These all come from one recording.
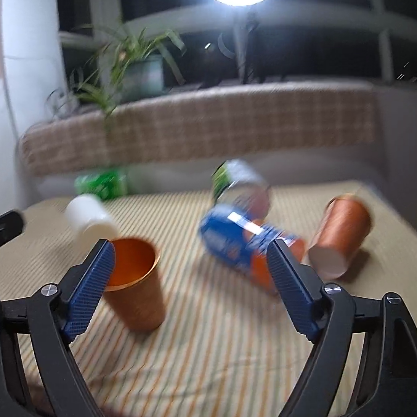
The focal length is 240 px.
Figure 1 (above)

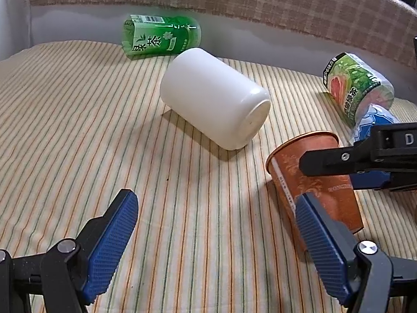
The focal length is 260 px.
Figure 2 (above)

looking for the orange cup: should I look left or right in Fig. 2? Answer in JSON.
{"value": "right"}
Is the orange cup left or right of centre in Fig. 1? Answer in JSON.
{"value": "left"}
